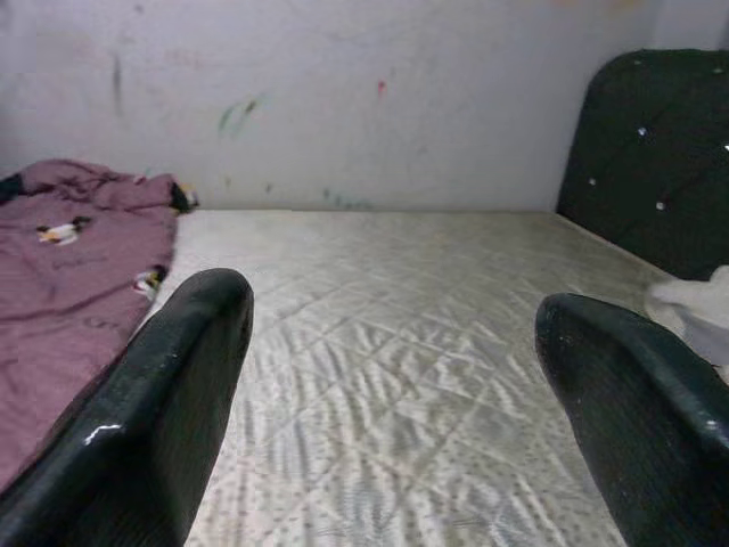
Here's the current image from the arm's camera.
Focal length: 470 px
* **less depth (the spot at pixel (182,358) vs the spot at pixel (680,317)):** spot at pixel (182,358)
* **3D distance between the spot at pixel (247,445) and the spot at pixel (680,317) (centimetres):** 78.9
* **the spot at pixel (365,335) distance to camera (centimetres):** 83.1
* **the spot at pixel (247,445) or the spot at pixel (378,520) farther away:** spot at pixel (247,445)
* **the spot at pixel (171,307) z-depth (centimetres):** 8.0
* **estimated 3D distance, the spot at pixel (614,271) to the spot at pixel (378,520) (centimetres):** 100.1
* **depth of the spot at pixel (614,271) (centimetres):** 121.9
